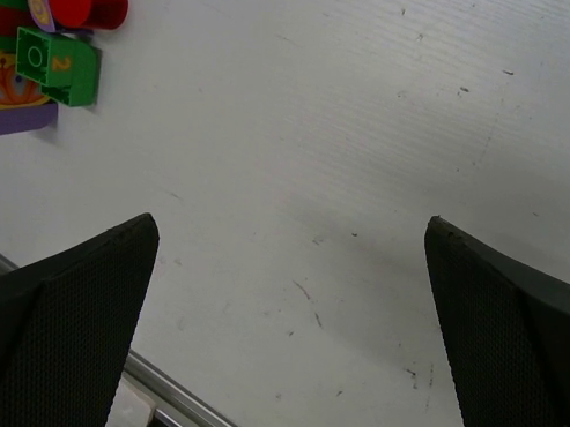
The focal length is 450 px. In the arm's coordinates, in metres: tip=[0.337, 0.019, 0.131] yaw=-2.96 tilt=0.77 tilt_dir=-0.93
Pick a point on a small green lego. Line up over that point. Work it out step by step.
Small green lego: at (63, 64)
Going straight down, the gripper lands at: (384, 163)
Offset right in the picture ≈ -0.213 m
Offset up in the picture ≈ 0.055 m
Picture right, in the arm's axes = (cos(yaw), sin(yaw)) = (cos(-2.96), sin(-2.96)) = (-0.984, -0.181)
Picture up, in the arm's axes = (-sin(yaw), cos(yaw)) = (0.181, -0.984)
Move = offset right · picture right + offset up · picture up = -0.213 · (-0.984, -0.181) + 0.055 · (0.181, -0.984) = (0.220, -0.016) m
Target = tip + move = (0.337, 0.019) + (0.220, -0.016) = (0.557, 0.003) m
Length of the move = √(0.220² + (-0.016)²) = 0.221 m
Lined up to begin with (within 0.02 m)? 0.221 ≥ 0.02, so no
